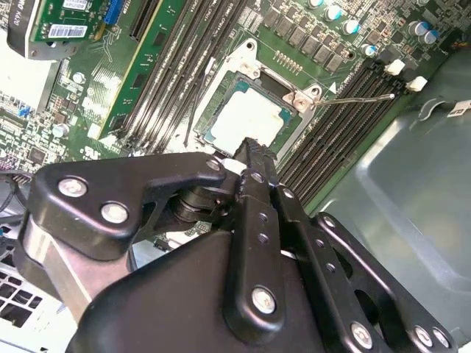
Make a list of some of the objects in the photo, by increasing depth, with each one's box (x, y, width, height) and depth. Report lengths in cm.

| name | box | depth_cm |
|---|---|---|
| cylindrical capacitor | [325, 5, 16, 16] | 18.0 |
| black memory slot | [130, 0, 31, 41] | 18.1 |
| cylindrical capacitor | [342, 20, 18, 15] | 18.3 |
| cylindrical capacitor | [408, 21, 21, 15] | 18.4 |
| white plastic connector | [385, 59, 21, 17] | 18.4 |
| cylindrical capacitor | [419, 30, 20, 15] | 18.5 |
| white plastic connector | [406, 76, 22, 16] | 18.8 |
| cylindrical capacitor | [361, 44, 16, 13] | 19.0 |
| black memory slot | [156, 0, 91, 150] | 19.1 |
| green computer motherboard | [0, 0, 471, 211] | 20.6 |
| cylindrical capacitor | [52, 124, 17, 14] | 21.8 |
| blue connector | [18, 106, 13, 11] | 22.0 |

